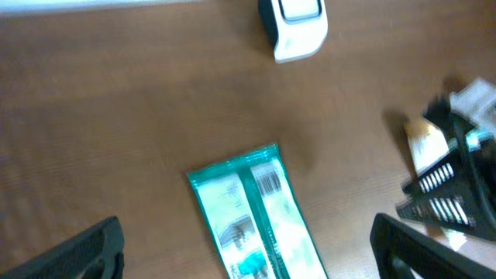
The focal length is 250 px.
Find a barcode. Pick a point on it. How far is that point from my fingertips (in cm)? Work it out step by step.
Where the fingertips would meet: pixel (246, 229), depth ~ 9.5 cm
Barcode: pixel (267, 179), depth ~ 36.8 cm
Forward = object depth - fingertip depth = 36.8 - 9.5 = 27.3 cm
Right of the fingertips ~ 2.8 cm
Down from the fingertips ~ 2.3 cm
Total distance = sqrt(forward**2 + right**2 + down**2) = sqrt(27.3**2 + 2.8**2 + 2.3**2) = 27.5 cm
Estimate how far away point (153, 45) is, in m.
0.396
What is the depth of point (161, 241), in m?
0.334
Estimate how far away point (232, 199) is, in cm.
34.6
